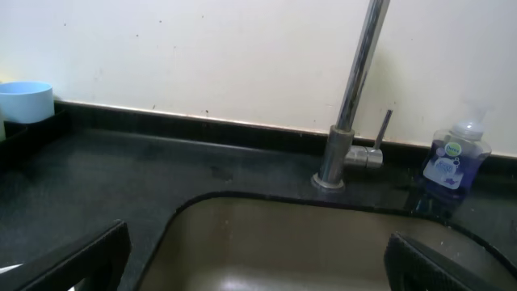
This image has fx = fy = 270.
the faucet L-R distance from jaws: 128 mm to the right
